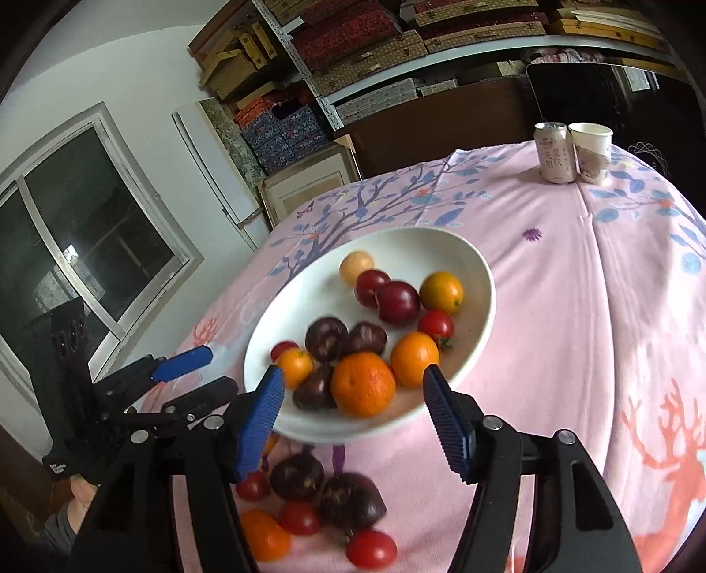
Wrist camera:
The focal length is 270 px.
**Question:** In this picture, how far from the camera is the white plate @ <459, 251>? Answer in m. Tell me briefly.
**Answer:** 0.245 m from the camera.

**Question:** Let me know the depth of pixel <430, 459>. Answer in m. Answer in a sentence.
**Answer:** I'd estimate 0.154 m.

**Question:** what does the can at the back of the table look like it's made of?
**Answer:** it looks like it's made of thin metal, probably aluminum.

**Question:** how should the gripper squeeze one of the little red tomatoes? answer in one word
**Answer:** gently

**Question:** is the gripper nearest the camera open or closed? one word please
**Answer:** open

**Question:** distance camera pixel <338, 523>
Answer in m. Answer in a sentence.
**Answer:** It's roughly 0.126 m from the lens.

